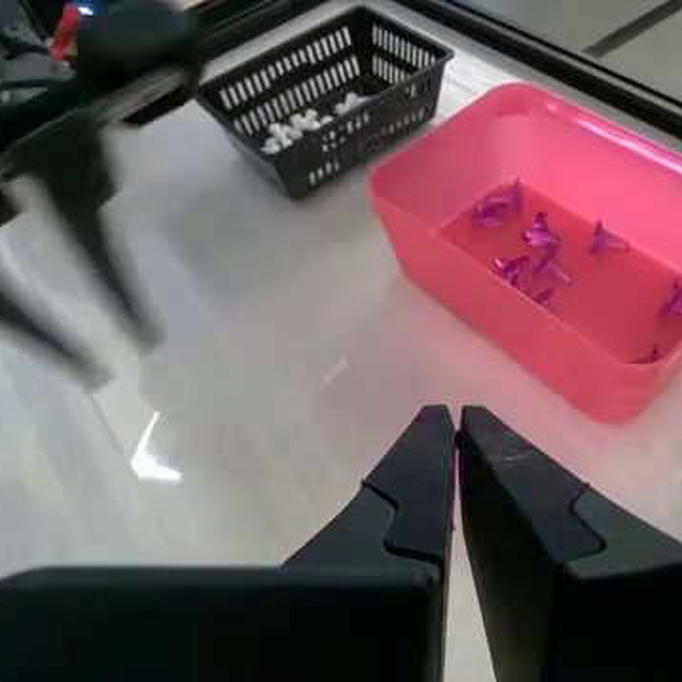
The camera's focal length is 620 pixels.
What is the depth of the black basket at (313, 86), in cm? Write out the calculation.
Real size ≈ 15.8 cm
Edge pixels: (238, 149), (428, 38)
Size in pixels = √((428 − 238)² + (149 − 38)²) = 220 px
Depth = focal length × real size ÷ size in pixels = 620 × 15.8 ÷ 220 = 44.5 cm
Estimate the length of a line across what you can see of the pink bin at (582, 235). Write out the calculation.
Real size ≈ 13.7 cm
Edge pixels: (482, 335), (636, 132)
Size in pixels = √((636 − 482)² + (335 − 132)²) = 255 px
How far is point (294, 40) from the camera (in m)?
0.453
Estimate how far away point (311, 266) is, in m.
0.390
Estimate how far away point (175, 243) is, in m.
0.419
